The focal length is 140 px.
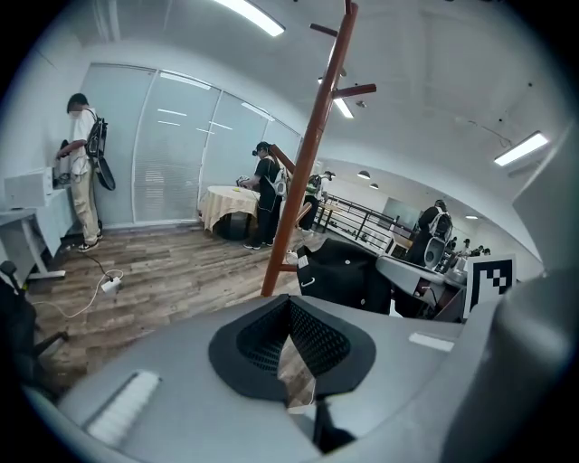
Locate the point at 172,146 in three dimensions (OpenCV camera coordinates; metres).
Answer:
(-1.672, -1.202, 1.423)

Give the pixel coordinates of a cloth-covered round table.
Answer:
(226, 203)

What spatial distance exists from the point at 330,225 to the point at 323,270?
4.335 m

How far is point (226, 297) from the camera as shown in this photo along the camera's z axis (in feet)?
3.740

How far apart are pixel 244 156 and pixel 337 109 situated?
9.870ft

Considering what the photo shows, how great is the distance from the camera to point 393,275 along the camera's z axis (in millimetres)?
159

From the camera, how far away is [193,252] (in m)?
1.522

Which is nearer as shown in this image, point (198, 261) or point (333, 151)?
point (198, 261)

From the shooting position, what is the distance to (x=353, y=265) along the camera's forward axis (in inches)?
7.52

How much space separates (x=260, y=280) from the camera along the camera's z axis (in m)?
1.476

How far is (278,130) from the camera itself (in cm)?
258.9

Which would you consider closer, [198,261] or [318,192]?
[198,261]

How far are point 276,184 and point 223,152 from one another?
129.0 centimetres

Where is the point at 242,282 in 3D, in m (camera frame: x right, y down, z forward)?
(-0.502, 0.575, 1.372)

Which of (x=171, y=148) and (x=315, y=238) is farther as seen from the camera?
(x=315, y=238)

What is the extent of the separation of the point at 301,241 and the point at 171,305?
7.563 ft

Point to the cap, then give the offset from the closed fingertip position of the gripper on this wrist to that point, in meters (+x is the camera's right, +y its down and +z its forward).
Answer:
(348,270), offset (0.079, 0.007, 0.075)

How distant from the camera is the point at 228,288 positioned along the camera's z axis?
1.250 m

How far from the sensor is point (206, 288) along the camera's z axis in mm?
1156
